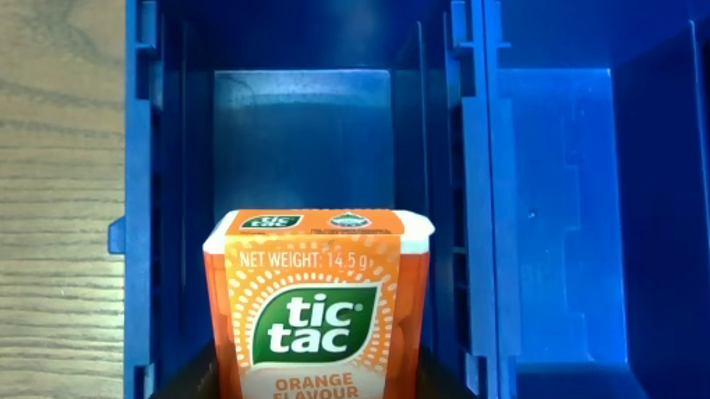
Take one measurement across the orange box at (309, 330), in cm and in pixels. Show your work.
Physical size ~ 3.5 cm
Edges: (214, 330), (419, 330)
Apparent size = 419 - 214 = 205 px
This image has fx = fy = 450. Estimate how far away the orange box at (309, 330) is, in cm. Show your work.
Depth = focal length * physical size / apparent size = 450 * 3.5 / 205 = 7.7 cm
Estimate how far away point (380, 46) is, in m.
0.183
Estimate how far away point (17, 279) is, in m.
0.202
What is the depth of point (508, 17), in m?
0.159
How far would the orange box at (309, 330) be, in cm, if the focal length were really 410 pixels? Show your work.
Depth = focal length * physical size / apparent size = 410 * 3.5 / 205 = 7.0 cm
